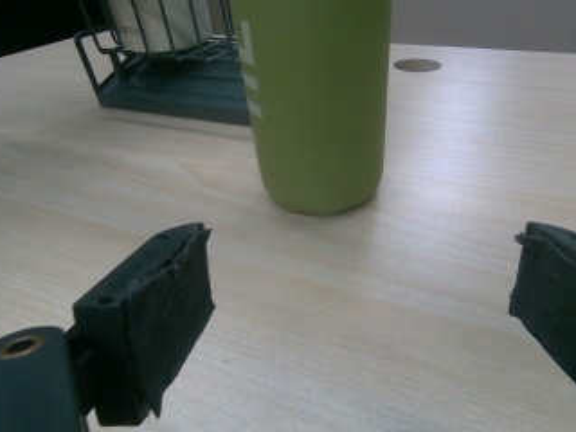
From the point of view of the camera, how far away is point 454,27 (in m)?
1.40

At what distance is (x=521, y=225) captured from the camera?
18.9 cm

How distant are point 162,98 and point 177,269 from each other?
299 mm

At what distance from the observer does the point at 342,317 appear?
156 mm

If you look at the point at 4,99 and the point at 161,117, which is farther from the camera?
the point at 4,99

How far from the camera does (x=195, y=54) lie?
0.34 metres

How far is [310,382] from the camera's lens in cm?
13.5

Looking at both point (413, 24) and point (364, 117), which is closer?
point (364, 117)

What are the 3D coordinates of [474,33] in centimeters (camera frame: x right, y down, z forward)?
(68.7, -67.5, 137.8)

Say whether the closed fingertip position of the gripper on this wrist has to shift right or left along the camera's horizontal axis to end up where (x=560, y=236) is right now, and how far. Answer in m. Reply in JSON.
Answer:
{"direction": "right", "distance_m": 0.039}

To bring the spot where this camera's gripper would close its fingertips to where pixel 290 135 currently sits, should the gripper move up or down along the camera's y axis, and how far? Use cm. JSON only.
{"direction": "up", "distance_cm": 4.4}

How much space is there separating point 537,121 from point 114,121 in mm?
344

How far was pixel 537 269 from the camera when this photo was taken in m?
0.08

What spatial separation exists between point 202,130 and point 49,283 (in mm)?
166

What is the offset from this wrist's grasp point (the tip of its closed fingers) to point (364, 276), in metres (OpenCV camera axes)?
(0.015, 0.020, 0.061)

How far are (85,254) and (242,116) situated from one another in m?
0.16

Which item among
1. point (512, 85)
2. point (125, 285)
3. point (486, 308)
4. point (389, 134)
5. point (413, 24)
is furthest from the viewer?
point (413, 24)

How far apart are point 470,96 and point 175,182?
0.846 feet

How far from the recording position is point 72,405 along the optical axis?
5.0 cm

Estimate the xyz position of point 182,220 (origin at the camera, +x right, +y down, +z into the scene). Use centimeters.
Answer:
(-5.7, 0.2, 22.0)

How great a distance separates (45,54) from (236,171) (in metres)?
0.46

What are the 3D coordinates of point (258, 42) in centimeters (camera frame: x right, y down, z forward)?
(-1.2, -7.2, 16.3)

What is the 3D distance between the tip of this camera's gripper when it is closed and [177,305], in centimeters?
5.3

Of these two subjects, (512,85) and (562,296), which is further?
(512,85)

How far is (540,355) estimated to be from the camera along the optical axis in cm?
13.2

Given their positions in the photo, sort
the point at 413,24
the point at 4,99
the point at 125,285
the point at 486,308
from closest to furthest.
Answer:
1. the point at 125,285
2. the point at 486,308
3. the point at 4,99
4. the point at 413,24

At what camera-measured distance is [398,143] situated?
27.2 cm
